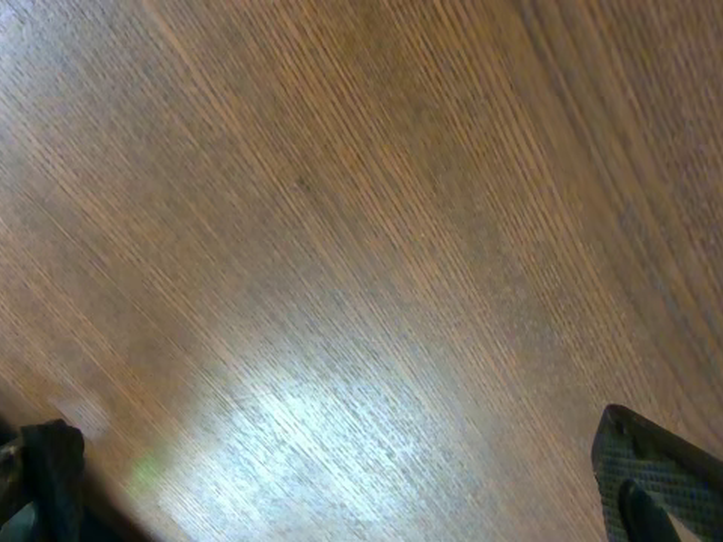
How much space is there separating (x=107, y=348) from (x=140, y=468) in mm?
85

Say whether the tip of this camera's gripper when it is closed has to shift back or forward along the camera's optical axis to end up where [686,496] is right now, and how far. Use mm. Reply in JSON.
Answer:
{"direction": "back", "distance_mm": 26}

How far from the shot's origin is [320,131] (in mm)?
190

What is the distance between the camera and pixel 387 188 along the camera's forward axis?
0.199 m

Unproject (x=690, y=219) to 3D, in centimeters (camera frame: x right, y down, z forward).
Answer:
(12.9, -2.0, 20.1)

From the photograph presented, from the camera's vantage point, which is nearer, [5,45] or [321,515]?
[5,45]

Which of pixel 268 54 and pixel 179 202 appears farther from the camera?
pixel 179 202

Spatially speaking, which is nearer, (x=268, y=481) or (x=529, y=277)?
(x=529, y=277)

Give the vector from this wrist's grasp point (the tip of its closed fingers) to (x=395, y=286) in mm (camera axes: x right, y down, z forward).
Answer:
(23, -27, 123)

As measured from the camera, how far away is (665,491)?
0.072 m

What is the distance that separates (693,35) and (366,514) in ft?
0.880

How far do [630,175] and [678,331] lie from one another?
78mm

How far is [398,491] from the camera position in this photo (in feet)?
0.893

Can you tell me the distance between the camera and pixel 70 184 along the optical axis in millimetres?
201

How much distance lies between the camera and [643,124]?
18.6cm

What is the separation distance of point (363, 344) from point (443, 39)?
0.132 metres

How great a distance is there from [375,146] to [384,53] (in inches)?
1.32

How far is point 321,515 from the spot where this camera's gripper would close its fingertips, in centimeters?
21.9

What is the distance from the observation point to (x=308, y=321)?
0.743 ft

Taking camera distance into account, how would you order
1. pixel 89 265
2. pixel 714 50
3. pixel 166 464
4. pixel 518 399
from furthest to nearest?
1. pixel 166 464
2. pixel 518 399
3. pixel 89 265
4. pixel 714 50

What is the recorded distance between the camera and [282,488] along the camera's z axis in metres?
0.275

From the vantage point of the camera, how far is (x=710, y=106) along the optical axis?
0.600 feet

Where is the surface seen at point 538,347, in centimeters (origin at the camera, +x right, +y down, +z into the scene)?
(8.0, 3.5, 22.8)

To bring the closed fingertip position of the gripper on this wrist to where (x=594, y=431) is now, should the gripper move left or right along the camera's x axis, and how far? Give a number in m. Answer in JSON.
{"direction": "right", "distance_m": 0.050}

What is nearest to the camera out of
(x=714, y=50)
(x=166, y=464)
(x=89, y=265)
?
(x=714, y=50)

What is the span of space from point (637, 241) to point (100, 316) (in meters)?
0.243

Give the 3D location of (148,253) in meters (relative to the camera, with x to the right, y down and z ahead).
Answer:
(-0.097, -0.008, 0.214)
